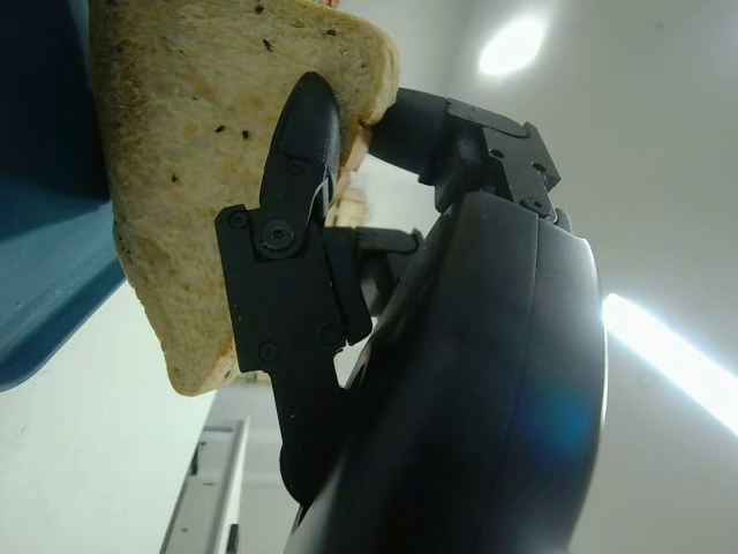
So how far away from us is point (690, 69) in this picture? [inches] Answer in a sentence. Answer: Point (690, 69) lies at roughly 66.2 inches from the camera.
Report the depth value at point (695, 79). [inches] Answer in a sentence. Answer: From where the picture was taken, point (695, 79) is about 65.2 inches away.
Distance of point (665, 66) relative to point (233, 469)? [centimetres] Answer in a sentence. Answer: Taking depth into account, point (233, 469) and point (665, 66) are 278.4 centimetres apart.
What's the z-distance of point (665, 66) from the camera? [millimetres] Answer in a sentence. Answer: Point (665, 66) has a depth from the camera of 1792 millimetres.
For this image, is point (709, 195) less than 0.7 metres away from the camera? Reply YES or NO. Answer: NO
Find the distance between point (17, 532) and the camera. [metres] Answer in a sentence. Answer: The distance from the camera to point (17, 532) is 0.154 metres.
